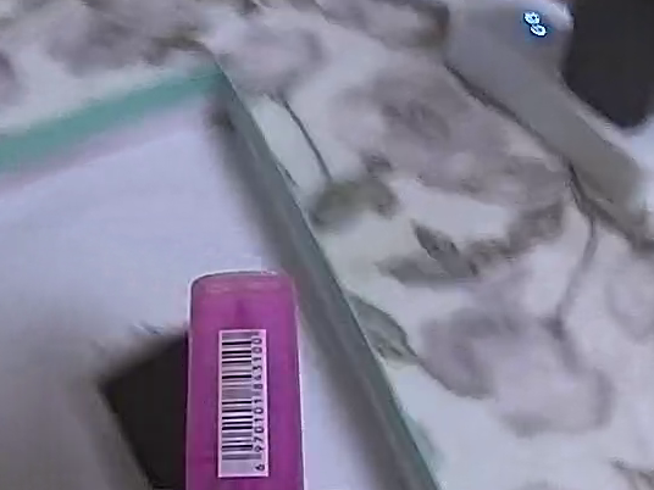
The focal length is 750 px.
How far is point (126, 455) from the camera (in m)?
0.24
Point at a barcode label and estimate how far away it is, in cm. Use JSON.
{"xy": [244, 433], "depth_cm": 12.5}
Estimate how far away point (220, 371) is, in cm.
12.9
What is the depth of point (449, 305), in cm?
26.1
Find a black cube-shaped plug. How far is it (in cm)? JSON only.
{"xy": [143, 410], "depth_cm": 22.0}
